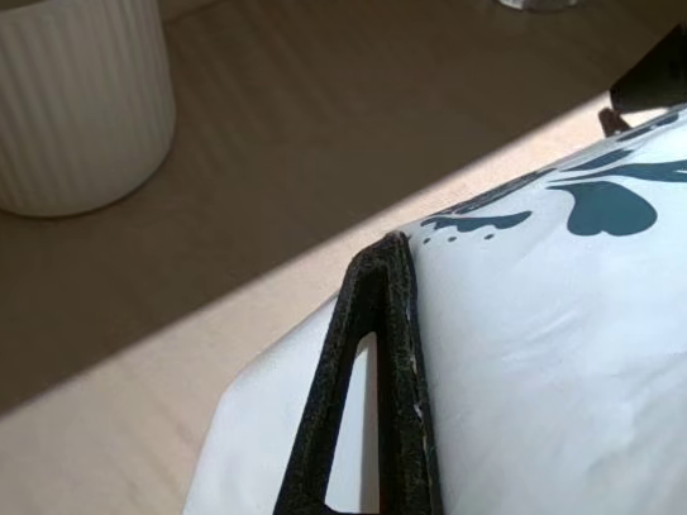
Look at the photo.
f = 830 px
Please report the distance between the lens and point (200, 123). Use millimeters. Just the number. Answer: 349
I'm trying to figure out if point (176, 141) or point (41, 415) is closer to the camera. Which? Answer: point (41, 415)
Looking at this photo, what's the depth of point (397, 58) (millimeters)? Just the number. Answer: 376
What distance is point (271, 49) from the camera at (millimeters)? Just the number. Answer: 378
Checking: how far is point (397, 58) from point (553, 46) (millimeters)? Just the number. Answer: 73
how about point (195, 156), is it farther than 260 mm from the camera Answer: Yes
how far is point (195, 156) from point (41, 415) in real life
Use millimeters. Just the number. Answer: 123
